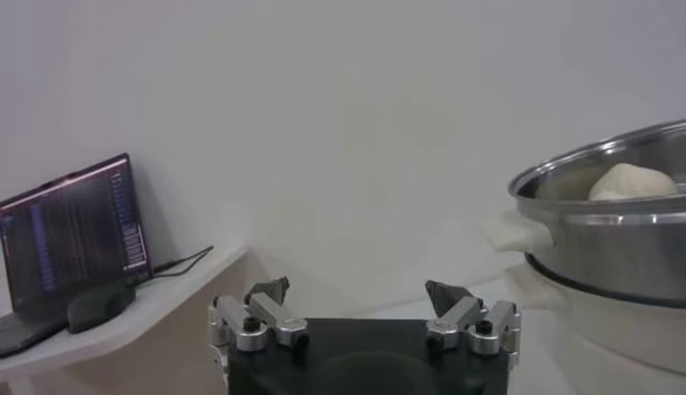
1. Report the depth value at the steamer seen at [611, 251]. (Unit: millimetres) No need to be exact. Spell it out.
Two hundred forty-seven millimetres.
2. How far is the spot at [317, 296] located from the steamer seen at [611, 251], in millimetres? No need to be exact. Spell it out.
Five hundred forty-one millimetres.
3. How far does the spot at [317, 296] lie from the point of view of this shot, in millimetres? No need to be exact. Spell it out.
Seven hundred four millimetres.
